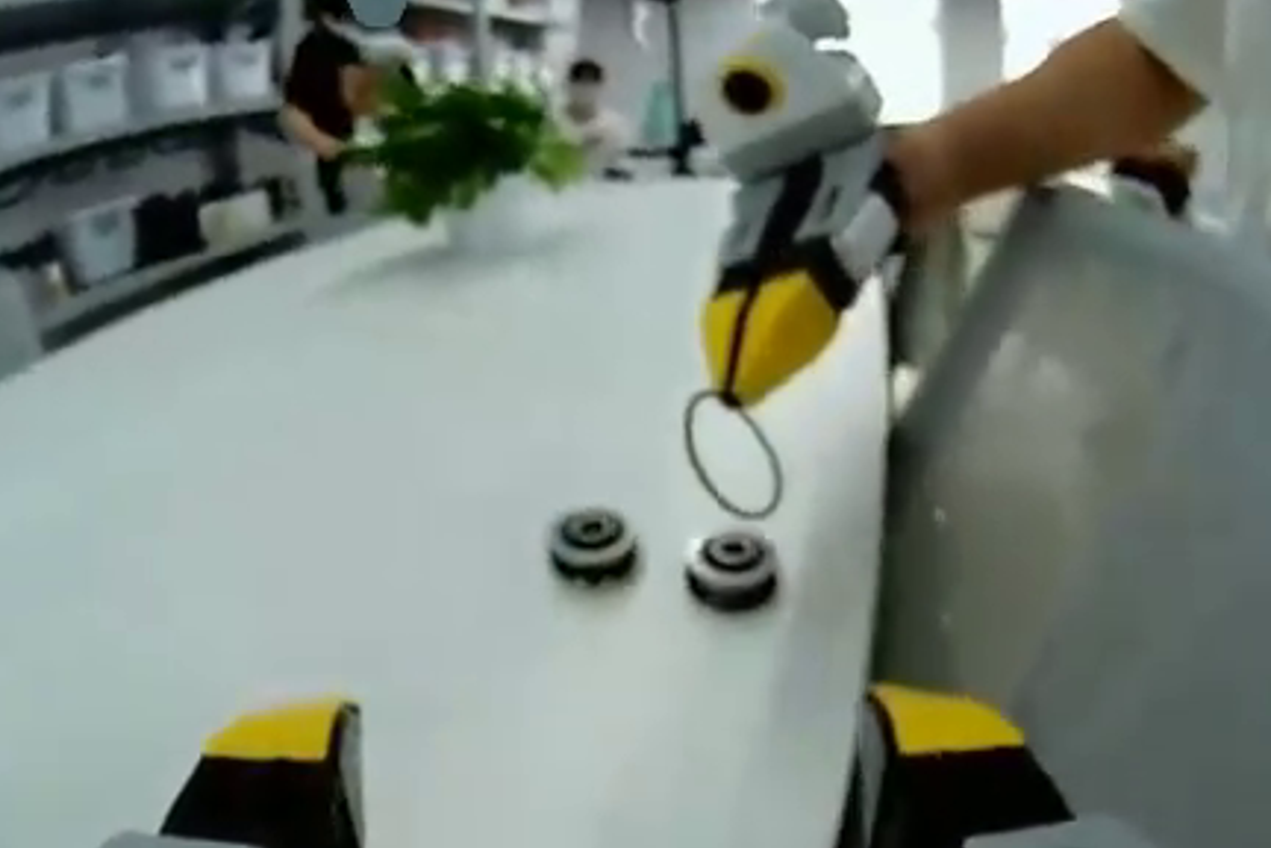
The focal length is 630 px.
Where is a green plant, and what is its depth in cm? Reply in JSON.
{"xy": [454, 139], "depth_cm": 83.1}
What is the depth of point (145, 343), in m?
0.735
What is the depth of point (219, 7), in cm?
182.1
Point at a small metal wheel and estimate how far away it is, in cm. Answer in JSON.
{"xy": [731, 566], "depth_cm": 26.2}
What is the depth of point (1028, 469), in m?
0.239
